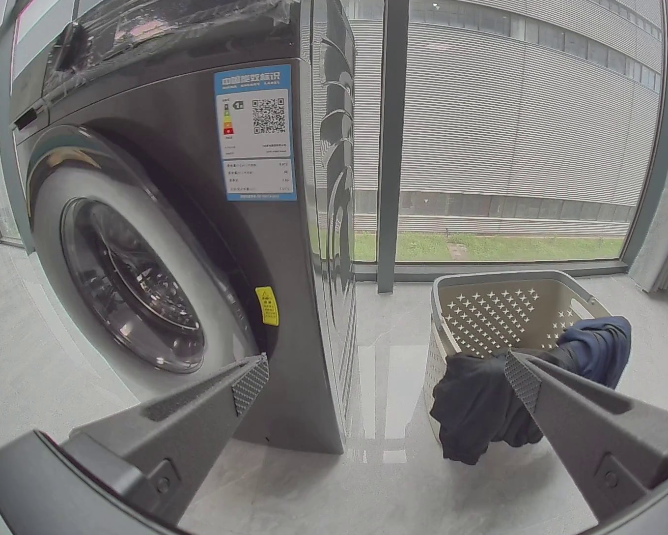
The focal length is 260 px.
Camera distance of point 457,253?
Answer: 1082 millimeters
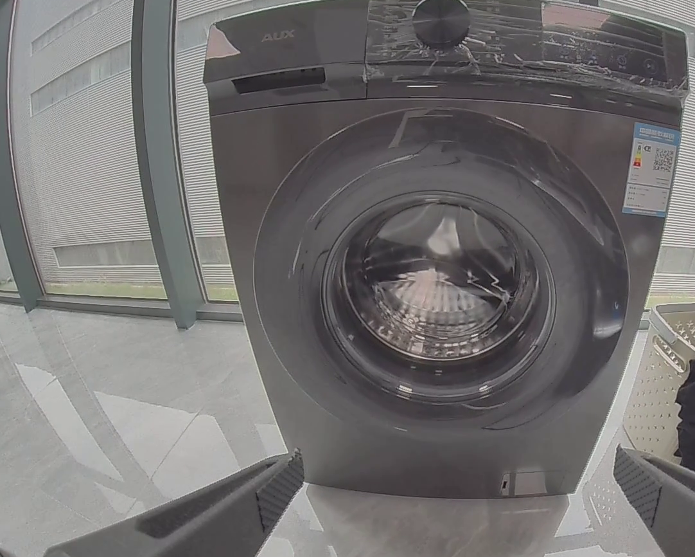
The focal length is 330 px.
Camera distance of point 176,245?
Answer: 1363 millimeters
